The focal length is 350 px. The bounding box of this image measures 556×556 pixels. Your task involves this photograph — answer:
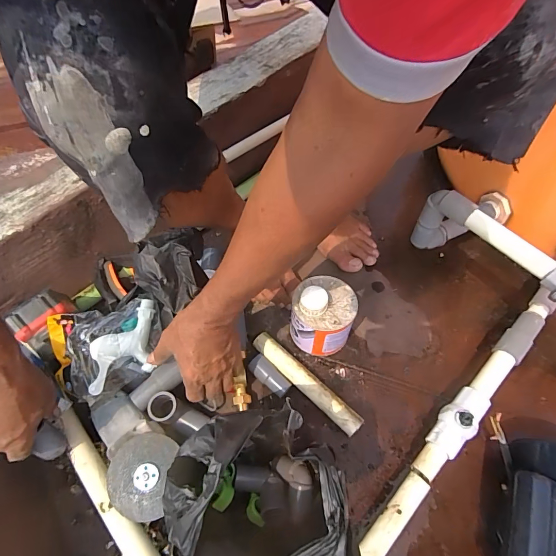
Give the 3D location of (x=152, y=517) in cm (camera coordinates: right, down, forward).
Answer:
(-15.4, 29.3, 40.6)

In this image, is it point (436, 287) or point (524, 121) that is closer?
point (524, 121)

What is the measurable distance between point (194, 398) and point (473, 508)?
40.8cm

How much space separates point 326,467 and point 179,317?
0.795 feet

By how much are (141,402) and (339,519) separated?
1.093 feet

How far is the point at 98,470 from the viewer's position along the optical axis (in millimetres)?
439

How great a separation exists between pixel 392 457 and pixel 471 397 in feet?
0.480

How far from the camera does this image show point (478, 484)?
18.93 inches

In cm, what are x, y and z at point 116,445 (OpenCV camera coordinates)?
(-21.5, 22.2, 44.2)

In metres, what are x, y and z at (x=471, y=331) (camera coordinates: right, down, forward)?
(0.336, 0.094, 0.618)

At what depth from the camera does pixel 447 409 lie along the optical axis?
444 millimetres

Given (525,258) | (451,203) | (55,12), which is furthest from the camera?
(451,203)

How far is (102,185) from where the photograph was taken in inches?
10.17

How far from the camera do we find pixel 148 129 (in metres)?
0.260

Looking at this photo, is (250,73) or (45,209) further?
(250,73)

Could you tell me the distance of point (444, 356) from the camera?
588mm

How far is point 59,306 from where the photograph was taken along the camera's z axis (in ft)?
1.678

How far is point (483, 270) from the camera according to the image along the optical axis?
674 millimetres

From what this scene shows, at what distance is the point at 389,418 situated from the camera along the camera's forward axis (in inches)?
21.04

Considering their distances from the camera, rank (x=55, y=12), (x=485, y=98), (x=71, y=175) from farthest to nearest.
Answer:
(x=71, y=175)
(x=485, y=98)
(x=55, y=12)

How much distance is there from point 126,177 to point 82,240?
1.271 ft

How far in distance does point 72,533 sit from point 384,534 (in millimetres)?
421

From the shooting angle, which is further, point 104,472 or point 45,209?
point 45,209
